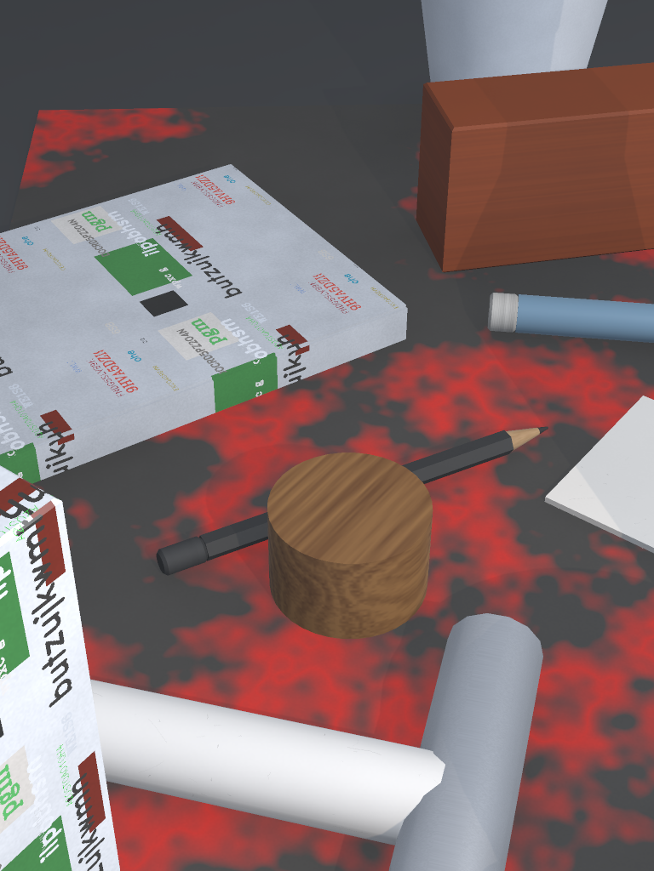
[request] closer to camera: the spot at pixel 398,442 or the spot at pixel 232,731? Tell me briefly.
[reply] The spot at pixel 232,731 is the nearer one.
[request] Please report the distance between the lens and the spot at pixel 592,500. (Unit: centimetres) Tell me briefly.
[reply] 45.1 cm, roughly.
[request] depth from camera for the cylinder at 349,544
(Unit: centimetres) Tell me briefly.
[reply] It's roughly 39.3 cm from the lens.
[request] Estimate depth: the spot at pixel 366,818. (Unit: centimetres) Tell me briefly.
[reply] Approximately 33.9 cm.
